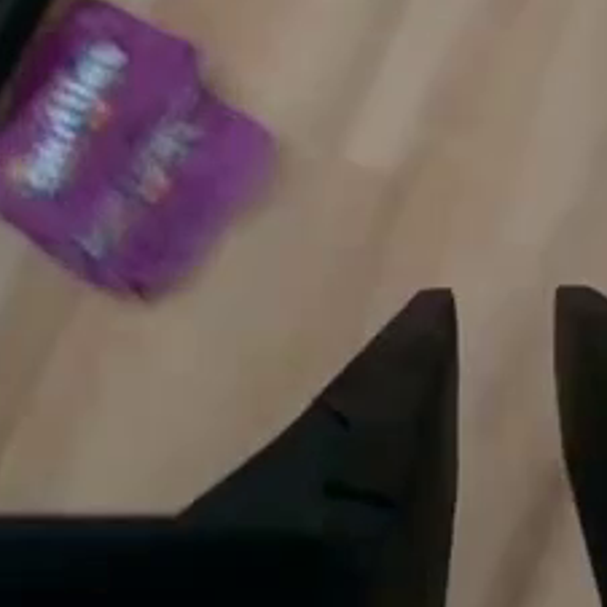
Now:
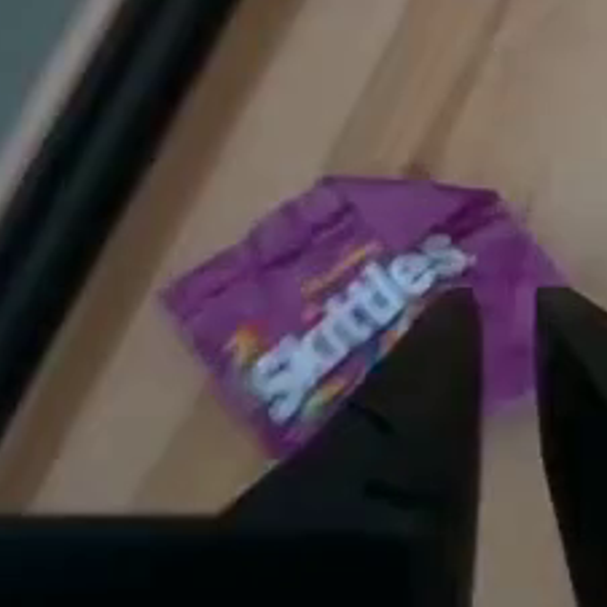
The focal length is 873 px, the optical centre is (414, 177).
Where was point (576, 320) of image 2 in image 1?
on the gripper
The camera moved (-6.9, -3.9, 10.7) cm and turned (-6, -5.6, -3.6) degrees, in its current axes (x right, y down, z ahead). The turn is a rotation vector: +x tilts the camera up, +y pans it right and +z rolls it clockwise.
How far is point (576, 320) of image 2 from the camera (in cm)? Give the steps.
Same point in image 1: it moves with the camera, so can't triangulate
Depth by eye ≈ 9.3 cm
